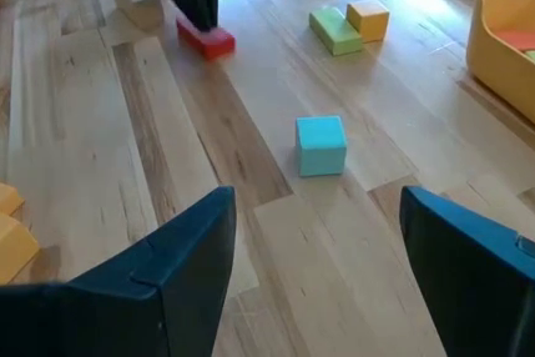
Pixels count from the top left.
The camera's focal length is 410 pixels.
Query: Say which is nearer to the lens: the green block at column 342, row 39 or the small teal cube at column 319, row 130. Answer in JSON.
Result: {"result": "small teal cube"}
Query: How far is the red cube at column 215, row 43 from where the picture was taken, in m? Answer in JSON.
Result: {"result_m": 0.366}
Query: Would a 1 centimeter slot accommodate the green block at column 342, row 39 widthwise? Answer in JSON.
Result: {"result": false}
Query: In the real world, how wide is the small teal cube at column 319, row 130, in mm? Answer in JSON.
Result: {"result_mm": 31}
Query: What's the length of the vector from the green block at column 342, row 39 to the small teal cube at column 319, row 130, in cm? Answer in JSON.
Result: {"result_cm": 13.8}
